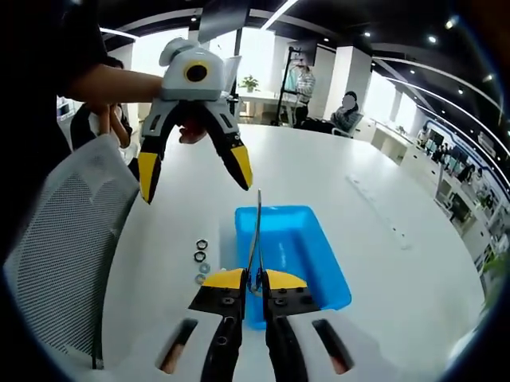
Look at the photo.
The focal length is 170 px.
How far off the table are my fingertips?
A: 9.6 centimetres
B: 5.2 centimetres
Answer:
A
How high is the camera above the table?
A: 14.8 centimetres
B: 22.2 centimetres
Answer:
B
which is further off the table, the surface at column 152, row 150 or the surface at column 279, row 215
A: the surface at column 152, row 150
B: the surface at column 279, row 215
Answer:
A
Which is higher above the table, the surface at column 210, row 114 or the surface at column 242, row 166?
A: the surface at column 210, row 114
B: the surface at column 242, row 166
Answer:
A
